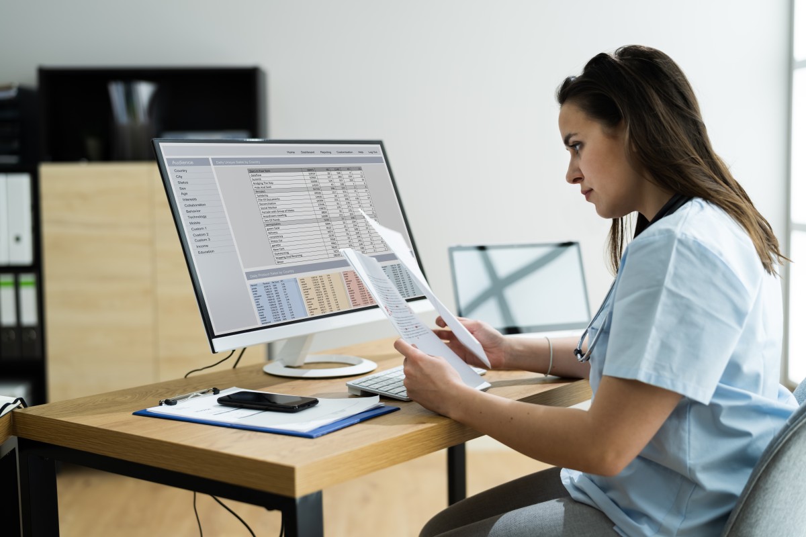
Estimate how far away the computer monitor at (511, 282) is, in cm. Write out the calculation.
Edge pixels: (454, 291), (586, 285)
Real span across the view ≈ 33.5 cm
Apparent span = √((586 − 454)² + (291 − 285)²) = 132 px
Focal length ≈ 760 px
Depth = focal length × real span / apparent span = 760 × 33.5 / 132 = 192.9 cm
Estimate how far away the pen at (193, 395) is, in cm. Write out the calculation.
Edge pixels: (159, 404), (220, 389)
Real span across the view ≈ 10.2 cm
Apparent span = √((220 − 159)² + (404 − 389)²) = 63 px
Depth = focal length × real span / apparent span = 760 × 10.2 / 63 = 123.0 cm
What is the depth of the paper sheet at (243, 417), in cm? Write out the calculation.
Edge pixels: (136, 413), (383, 404)
Real span across the view ≈ 36.6 cm
Apparent span = √((383 − 136)² + (413 − 404)²) = 247 px
Depth = focal length × real span / apparent span = 760 × 36.6 / 247 = 112.6 cm
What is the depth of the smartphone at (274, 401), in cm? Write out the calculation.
Edge pixels: (219, 397), (313, 406)
Real span across the view ≈ 14.5 cm
Apparent span = √((313 − 219)² + (406 − 397)²) = 94 px
Depth = focal length × real span / apparent span = 760 × 14.5 / 94 = 117.2 cm
